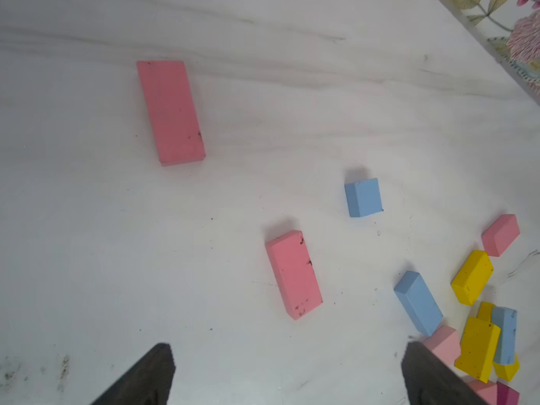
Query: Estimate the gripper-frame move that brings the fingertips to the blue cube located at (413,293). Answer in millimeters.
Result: right 124, down 99, forward 136
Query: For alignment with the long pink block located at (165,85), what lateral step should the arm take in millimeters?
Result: left 79
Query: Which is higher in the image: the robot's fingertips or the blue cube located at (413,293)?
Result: the blue cube located at (413,293)
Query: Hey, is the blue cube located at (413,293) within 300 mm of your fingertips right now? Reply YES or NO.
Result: YES
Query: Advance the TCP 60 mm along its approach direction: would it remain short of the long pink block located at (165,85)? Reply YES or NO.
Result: YES
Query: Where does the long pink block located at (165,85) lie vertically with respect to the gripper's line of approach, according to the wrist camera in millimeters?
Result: up 80
